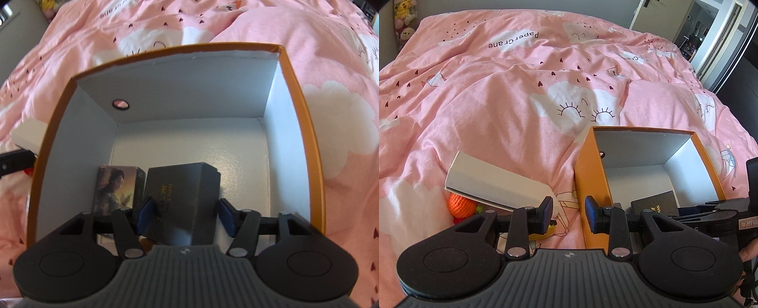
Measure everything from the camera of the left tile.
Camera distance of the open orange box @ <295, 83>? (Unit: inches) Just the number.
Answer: 3.6
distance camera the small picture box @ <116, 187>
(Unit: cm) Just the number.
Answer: 18.8
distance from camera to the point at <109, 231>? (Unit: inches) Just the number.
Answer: 3.2
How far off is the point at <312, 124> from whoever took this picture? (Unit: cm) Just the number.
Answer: 8.1
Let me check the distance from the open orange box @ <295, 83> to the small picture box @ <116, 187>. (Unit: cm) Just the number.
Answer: 19.6
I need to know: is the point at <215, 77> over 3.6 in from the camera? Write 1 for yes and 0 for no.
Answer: 1
